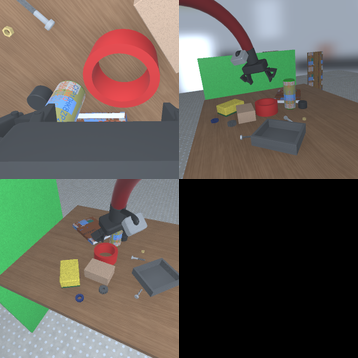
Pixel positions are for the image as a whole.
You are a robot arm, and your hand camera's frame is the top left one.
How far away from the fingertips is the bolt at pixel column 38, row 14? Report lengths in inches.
7.0 in

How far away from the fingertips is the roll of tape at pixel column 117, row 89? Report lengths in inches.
5.6 in

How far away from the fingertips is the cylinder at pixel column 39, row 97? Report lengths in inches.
8.0 in

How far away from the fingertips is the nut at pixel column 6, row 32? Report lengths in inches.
8.8 in

